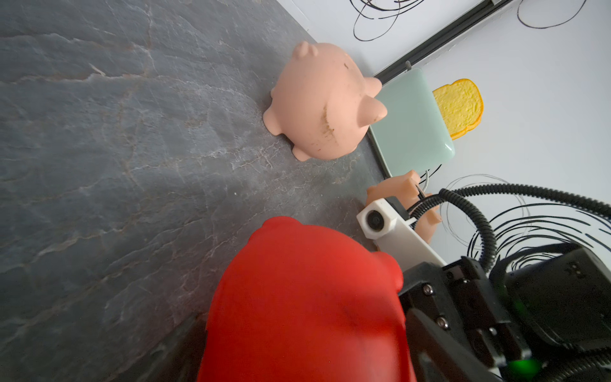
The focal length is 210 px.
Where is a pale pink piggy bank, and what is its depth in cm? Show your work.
Location: (323, 110)
Edge pixels: (281, 73), (361, 138)
Size in the image = √((361 - 281)² + (138 - 73)²) = 103 px
Actual size ≈ 10.5 cm
Distance = focal length · actual size / size in the image = 210 · 10.5 / 103 = 21.4 cm
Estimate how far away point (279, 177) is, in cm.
22.9
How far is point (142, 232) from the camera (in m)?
0.118
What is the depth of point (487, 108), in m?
0.596
